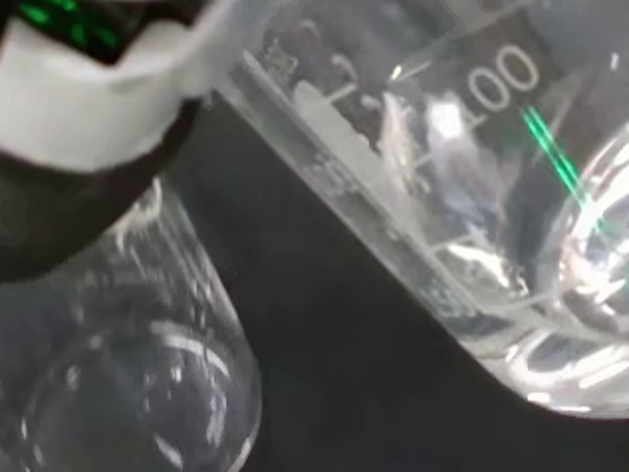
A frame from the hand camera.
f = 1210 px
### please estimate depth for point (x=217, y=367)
~28.8 cm

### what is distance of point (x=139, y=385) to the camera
~28.8 cm

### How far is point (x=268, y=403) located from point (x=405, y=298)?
~4.2 cm

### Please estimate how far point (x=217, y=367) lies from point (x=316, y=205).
~5.5 cm

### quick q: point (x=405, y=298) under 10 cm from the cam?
no

